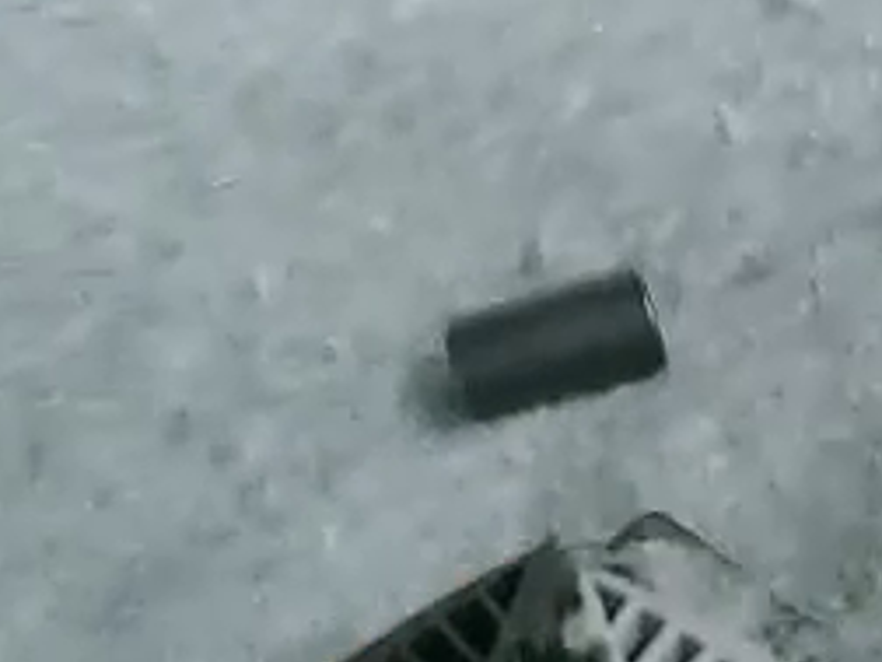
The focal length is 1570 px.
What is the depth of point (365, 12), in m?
0.344
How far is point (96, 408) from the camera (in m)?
0.284
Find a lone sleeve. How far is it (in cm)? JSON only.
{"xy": [554, 341], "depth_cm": 25.5}
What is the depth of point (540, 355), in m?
0.255
